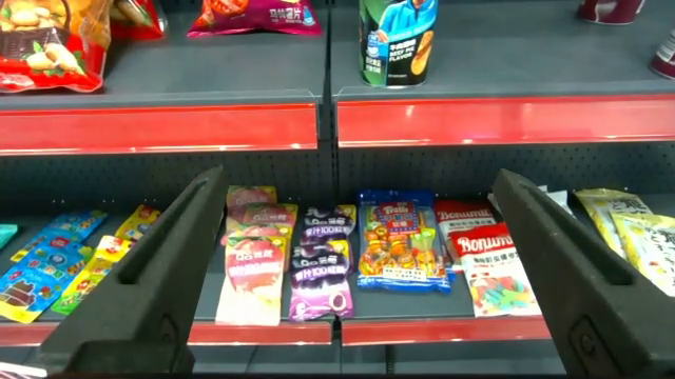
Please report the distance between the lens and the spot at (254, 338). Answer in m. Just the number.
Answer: 0.583
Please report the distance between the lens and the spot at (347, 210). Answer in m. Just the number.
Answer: 0.734
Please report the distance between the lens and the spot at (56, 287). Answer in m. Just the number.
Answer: 0.619
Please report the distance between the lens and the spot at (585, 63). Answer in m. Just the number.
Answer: 0.335
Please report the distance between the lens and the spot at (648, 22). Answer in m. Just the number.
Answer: 0.421
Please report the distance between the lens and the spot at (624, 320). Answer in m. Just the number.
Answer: 0.069
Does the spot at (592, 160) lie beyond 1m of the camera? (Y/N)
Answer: N
